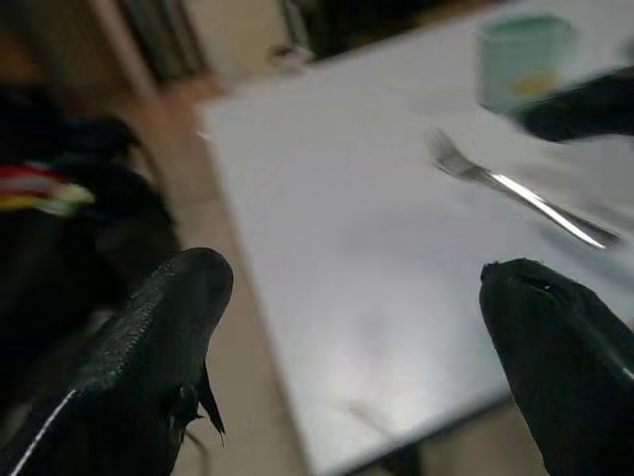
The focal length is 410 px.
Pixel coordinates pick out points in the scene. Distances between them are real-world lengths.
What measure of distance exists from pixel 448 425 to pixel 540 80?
35.5 cm

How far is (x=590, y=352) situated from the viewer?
64 mm

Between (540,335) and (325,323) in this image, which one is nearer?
(540,335)

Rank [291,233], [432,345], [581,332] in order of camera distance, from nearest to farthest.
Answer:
[581,332], [432,345], [291,233]

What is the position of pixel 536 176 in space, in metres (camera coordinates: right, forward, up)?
(0.173, 0.329, 0.050)

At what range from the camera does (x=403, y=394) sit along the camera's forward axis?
0.213 m

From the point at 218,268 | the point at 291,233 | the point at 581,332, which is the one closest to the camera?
the point at 581,332

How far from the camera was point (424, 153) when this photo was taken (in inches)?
15.59

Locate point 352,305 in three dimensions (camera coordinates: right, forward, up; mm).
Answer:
(19, 266, -45)

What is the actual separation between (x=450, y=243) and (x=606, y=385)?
0.236 metres

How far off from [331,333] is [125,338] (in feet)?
0.650

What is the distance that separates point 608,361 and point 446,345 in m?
0.175

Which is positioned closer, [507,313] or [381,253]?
[507,313]

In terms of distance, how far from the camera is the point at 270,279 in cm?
30.5

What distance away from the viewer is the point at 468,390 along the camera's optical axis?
207 millimetres

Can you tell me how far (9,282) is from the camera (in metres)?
0.911

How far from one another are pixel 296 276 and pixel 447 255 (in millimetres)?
109

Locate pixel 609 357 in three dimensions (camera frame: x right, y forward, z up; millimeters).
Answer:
(44, 62, -18)

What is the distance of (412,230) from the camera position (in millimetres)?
312

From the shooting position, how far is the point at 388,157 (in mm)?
406

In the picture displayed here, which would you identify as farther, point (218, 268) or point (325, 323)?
point (325, 323)

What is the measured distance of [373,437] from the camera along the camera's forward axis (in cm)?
19.9

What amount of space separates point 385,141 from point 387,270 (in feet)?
0.649
